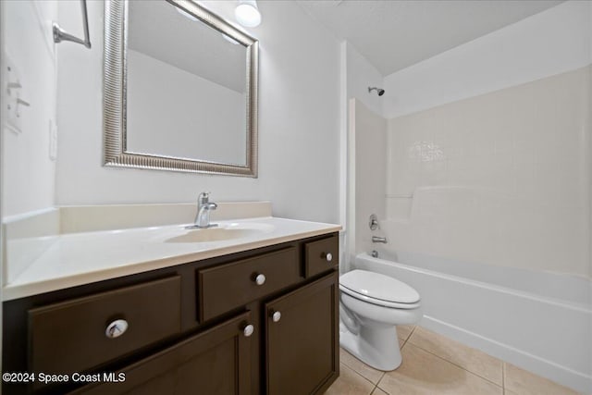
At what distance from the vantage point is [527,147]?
5.38 ft

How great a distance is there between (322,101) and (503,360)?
6.50ft

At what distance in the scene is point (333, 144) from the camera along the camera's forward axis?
176cm

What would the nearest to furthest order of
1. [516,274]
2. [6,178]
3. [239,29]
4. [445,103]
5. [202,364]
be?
[6,178]
[202,364]
[239,29]
[516,274]
[445,103]

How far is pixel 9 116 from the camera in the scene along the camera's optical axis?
0.35 meters

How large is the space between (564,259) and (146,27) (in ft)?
9.00

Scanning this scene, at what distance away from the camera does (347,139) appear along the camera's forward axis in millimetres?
1819

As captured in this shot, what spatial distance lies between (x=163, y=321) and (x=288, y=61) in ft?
4.88

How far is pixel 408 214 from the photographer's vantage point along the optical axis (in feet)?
7.27

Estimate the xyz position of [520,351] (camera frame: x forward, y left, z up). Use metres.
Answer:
(1.20, -1.25, -0.85)

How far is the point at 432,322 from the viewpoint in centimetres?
151

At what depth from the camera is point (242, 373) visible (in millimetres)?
607

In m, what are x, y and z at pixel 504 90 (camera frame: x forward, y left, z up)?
(1.74, -1.67, 0.86)

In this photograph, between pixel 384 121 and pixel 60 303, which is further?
pixel 384 121

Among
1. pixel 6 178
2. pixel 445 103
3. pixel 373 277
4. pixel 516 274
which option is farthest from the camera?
pixel 445 103

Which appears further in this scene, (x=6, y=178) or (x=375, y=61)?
(x=375, y=61)

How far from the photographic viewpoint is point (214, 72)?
3.57 ft

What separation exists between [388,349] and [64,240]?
58.3 inches

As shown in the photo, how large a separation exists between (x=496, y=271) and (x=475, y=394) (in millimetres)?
1067

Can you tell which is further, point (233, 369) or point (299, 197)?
point (299, 197)

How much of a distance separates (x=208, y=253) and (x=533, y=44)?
261 centimetres

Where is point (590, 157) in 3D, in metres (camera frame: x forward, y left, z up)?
(1.42, -1.93, 0.26)

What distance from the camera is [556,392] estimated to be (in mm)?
1042
